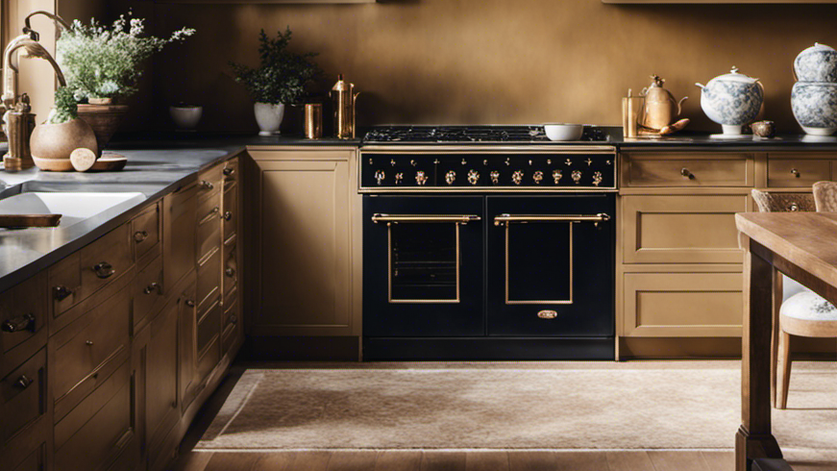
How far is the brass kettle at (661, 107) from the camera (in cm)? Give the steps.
Opposite edges: (662, 77), (644, 126)
True size ≈ 24.2 cm
Size in pixels = √((662 - 644)² + (126 - 77)²) = 52 px
Focal length ≈ 920 px
Distance = focal length × true size / size in pixels = 920 × 24.2 / 52 = 428.2 cm
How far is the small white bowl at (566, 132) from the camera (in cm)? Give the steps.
Opposite edges: (544, 132), (583, 132)
True size ≈ 16.8 cm
Size in pixels = 583 - 544 = 39 px
Distance = focal length × true size / size in pixels = 920 × 16.8 / 39 = 396.3 cm
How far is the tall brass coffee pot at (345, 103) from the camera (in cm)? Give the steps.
Opposite edges: (341, 75), (335, 136)
True size ≈ 28.3 cm
Size in pixels = √((341 - 335)² + (136 - 75)²) = 61 px
Distance = focal length × true size / size in pixels = 920 × 28.3 / 61 = 426.8 cm
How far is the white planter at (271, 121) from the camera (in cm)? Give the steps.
Opposite edges: (268, 103), (268, 135)
True size ≈ 15.4 cm
Size in pixels = 135 - 103 = 32 px
Distance = focal length × true size / size in pixels = 920 × 15.4 / 32 = 442.8 cm
